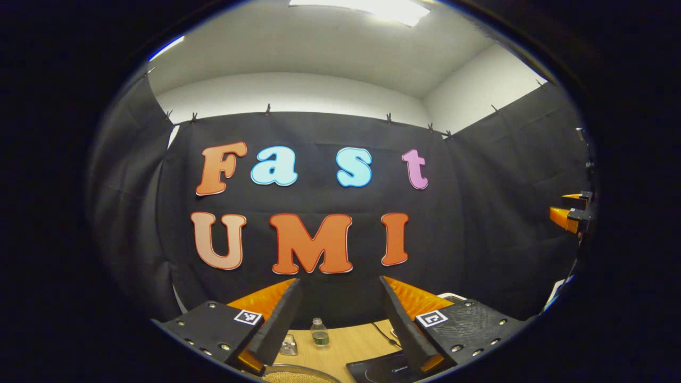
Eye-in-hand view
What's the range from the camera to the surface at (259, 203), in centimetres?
approximately 57.7 centimetres
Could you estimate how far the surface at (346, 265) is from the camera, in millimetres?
approximately 662 millimetres
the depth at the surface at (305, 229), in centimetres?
approximately 61.9 centimetres
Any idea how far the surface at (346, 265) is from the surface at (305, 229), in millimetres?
approximately 250 millimetres
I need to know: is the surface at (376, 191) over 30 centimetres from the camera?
yes
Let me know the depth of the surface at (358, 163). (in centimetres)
approximately 66.8 centimetres
